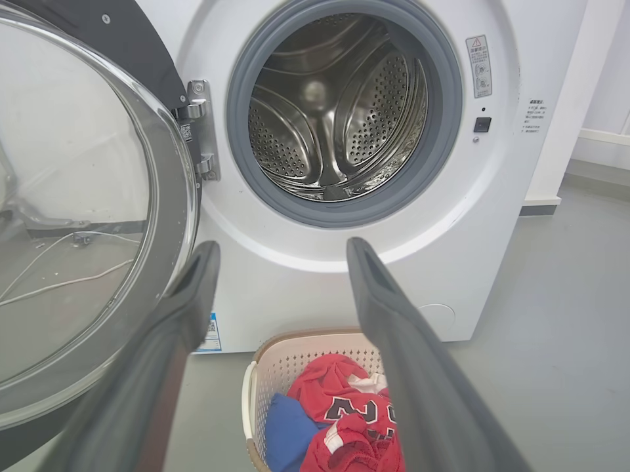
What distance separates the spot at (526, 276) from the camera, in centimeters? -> 95.0 cm
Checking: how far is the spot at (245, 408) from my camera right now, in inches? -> 16.3 in
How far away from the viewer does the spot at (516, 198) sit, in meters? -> 0.531 m
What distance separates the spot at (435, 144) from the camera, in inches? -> 19.5 in
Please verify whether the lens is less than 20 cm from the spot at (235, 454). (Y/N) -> N
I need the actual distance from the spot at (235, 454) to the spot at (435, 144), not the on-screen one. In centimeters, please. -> 59.5 cm
